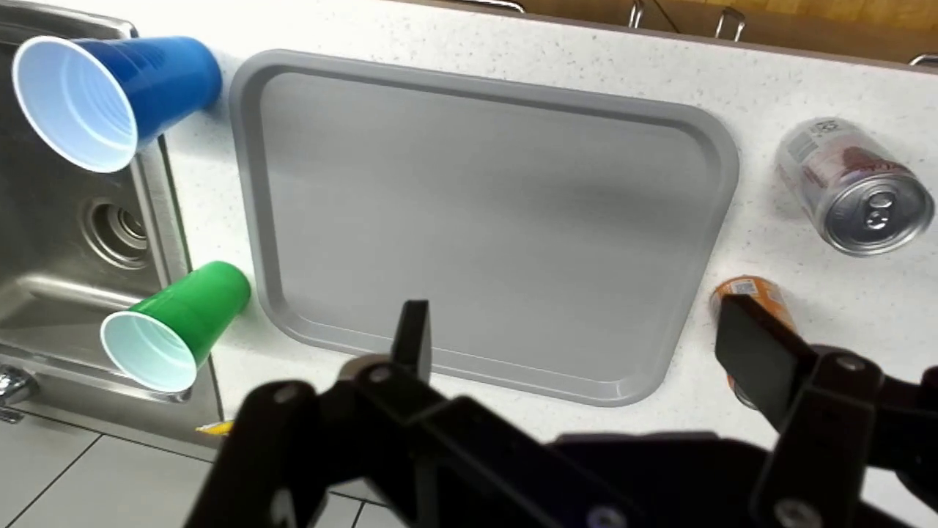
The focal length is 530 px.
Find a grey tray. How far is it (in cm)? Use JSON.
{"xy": [519, 202], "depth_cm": 45.9}
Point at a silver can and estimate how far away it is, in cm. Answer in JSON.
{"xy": [868, 204], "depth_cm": 30.3}
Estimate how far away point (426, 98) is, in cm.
43.0
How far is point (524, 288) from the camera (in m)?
0.502
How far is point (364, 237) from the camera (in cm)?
50.9
